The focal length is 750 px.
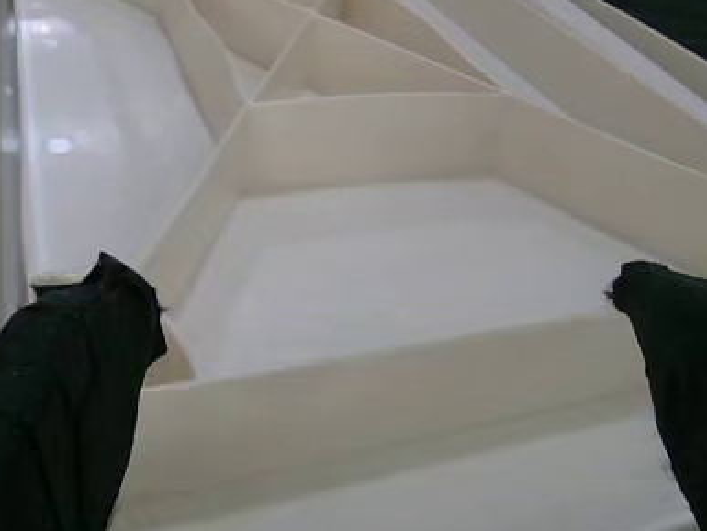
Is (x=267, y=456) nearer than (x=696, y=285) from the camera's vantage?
No

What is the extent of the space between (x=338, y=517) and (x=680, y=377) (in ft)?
0.232

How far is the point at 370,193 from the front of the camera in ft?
0.761

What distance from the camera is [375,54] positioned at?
26.9 centimetres

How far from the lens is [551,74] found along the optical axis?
1.028ft

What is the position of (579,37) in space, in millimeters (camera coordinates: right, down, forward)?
(95, -96, 307)

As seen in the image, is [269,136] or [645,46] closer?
[269,136]

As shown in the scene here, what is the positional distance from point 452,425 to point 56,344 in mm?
96

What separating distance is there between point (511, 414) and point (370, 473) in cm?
3.2

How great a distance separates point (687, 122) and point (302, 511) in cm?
19.7

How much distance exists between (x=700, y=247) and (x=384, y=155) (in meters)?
0.099

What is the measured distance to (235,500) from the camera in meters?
0.133

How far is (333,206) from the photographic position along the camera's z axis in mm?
222

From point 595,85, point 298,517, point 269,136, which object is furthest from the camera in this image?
point 595,85

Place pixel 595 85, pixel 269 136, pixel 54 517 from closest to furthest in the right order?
pixel 54 517 → pixel 269 136 → pixel 595 85

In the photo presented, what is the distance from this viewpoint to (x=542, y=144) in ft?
0.799

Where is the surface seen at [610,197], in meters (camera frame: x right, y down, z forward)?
(0.081, -0.022, 0.235)

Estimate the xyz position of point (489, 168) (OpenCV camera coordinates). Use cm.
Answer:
(4.6, -3.3, 25.2)

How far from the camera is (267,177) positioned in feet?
0.718

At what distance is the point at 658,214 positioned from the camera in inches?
9.02

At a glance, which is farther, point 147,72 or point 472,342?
point 147,72

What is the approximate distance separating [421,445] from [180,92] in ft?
0.521

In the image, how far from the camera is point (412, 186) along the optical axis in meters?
0.240
